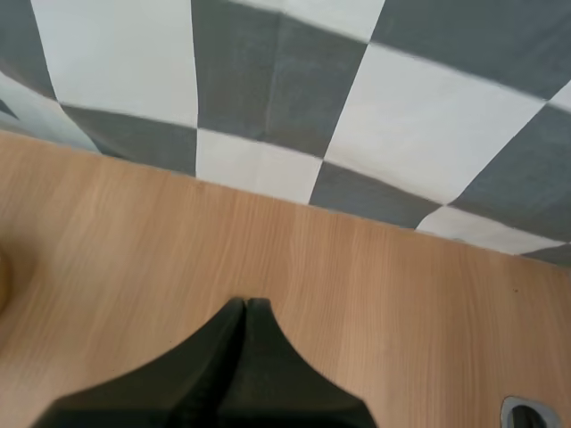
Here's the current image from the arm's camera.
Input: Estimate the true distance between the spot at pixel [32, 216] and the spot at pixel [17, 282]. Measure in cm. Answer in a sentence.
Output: The vector from the spot at pixel [32, 216] to the spot at pixel [17, 282] has a length of 8.1cm.
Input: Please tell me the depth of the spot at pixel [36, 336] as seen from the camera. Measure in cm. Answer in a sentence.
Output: The camera is separated from the spot at pixel [36, 336] by 36.2cm.
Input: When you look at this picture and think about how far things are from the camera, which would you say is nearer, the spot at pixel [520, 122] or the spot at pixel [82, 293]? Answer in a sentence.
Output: Weighing the spot at pixel [520, 122] against the spot at pixel [82, 293] for camera distance, the nearer is the spot at pixel [520, 122].
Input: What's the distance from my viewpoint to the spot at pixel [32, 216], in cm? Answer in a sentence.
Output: Seen from the camera, the spot at pixel [32, 216] lies at a depth of 41.4cm.
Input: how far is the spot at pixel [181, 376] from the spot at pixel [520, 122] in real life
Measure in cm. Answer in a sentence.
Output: The distance separating the spot at pixel [520, 122] and the spot at pixel [181, 376] is roughly 35.1cm.
